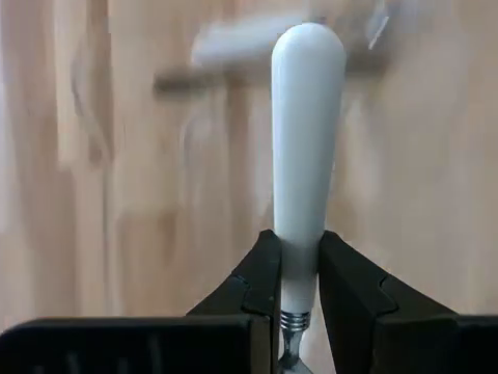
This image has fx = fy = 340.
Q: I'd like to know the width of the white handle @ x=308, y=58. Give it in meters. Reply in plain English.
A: Probably around 0.015 metres.
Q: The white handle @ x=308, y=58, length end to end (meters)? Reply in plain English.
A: Estimated 0.082 metres.
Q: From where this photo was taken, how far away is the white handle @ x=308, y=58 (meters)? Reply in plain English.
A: It's roughly 0.075 metres from the lens.
